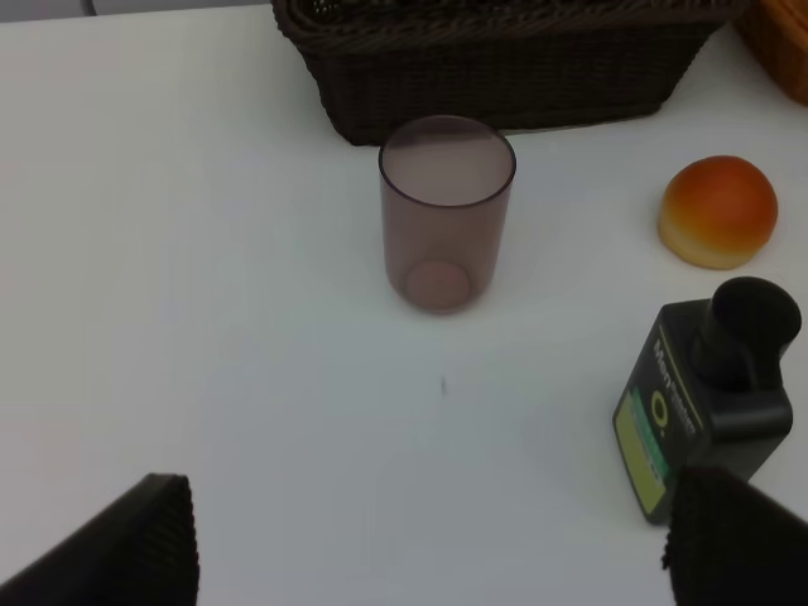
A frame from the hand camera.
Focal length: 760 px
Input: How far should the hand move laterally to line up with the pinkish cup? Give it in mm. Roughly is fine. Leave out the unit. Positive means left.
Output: -14
